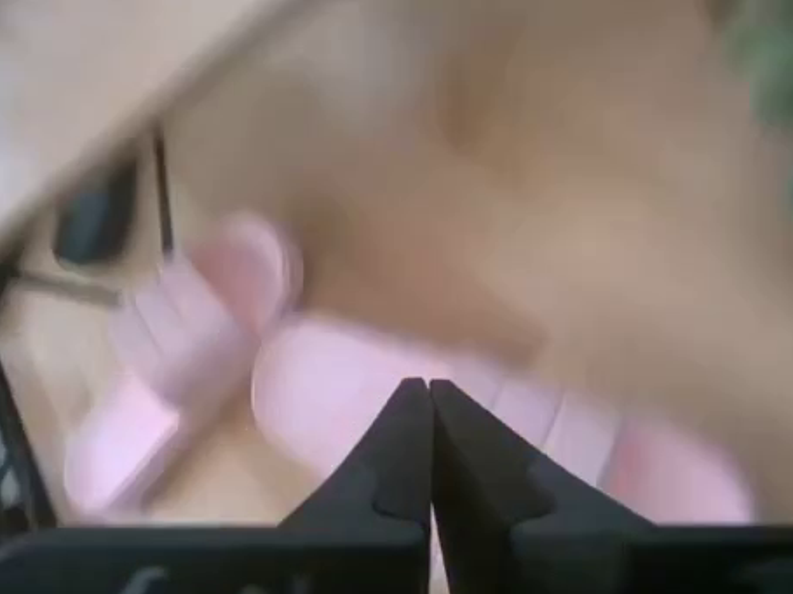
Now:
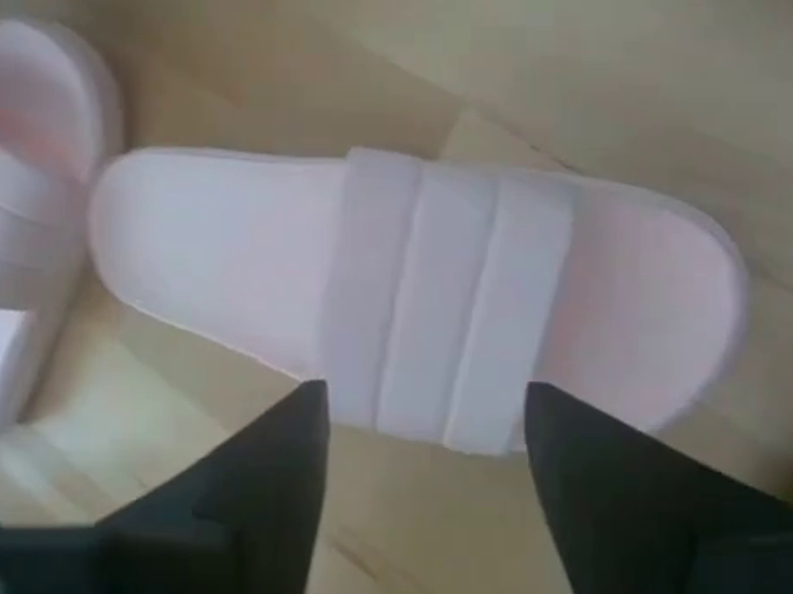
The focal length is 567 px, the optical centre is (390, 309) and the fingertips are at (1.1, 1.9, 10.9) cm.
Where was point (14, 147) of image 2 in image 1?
[224, 300]
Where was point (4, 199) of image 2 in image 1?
[206, 332]
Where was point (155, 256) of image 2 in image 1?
[294, 398]
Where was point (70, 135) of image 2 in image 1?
[263, 299]
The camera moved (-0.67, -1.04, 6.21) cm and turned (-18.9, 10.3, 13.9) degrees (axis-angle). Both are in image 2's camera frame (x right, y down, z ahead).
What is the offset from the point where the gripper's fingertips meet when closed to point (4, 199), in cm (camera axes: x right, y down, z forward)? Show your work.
In image 1: (206, 332)
Lens distortion: too large to triangulate
Estimated depth ≈ 24.6 cm
Right of the camera ≈ -17.0 cm
Down from the camera ≈ -4.8 cm
Offset = (right, down, depth) − fingertips = (-17.0, -4.8, 24.6) − (1.1, 1.9, 10.9) = (-18.1, -6.7, 13.7) cm
Between the fingers? no
